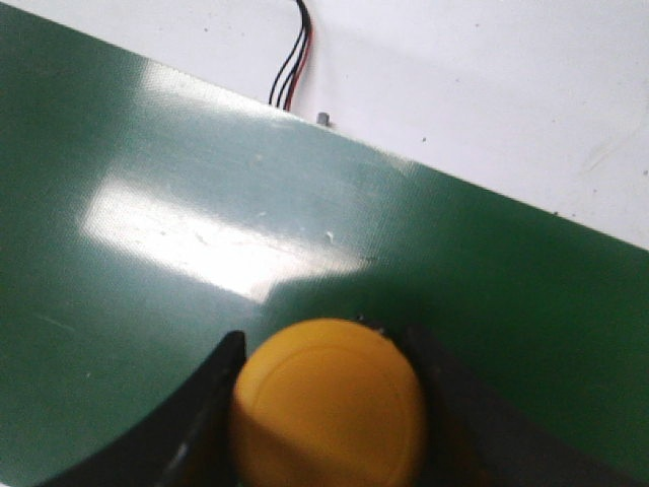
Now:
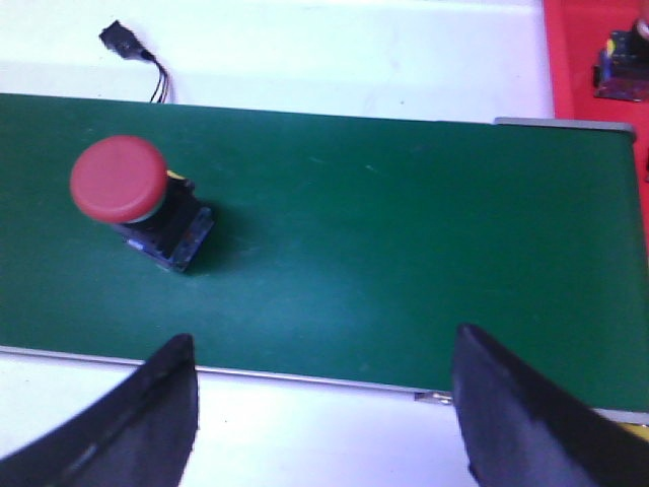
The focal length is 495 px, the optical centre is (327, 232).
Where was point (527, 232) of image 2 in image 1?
out of view
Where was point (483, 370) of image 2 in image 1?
on the gripper
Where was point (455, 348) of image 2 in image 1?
on the gripper
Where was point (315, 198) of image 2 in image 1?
[525, 366]
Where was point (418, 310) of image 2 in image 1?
out of view
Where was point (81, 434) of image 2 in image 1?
on the gripper
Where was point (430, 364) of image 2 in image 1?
out of view
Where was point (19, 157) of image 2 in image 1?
[73, 150]
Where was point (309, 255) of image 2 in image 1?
hidden
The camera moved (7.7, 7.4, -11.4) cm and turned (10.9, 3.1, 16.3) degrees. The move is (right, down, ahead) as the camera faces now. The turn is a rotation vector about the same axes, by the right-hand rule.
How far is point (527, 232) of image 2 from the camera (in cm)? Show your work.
Same point in image 1: out of view, so can't triangulate
Depth by eye ≈ 26.1 cm
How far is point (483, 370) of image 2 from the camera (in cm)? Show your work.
Same point in image 1: it moves with the camera, so can't triangulate
Depth by eye ≈ 9.7 cm
